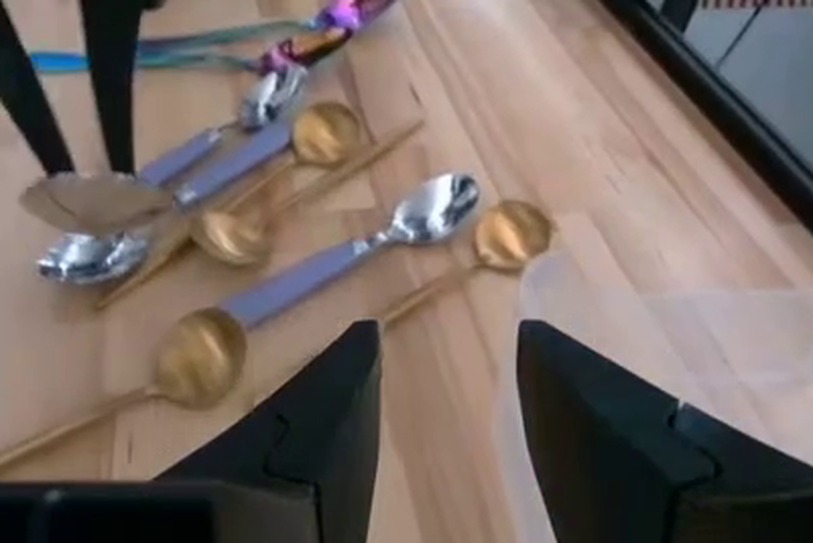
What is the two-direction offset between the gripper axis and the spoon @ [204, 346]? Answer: 0.087 meters left, then 0.079 meters down
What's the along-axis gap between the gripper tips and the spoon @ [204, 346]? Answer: ~0.132 meters
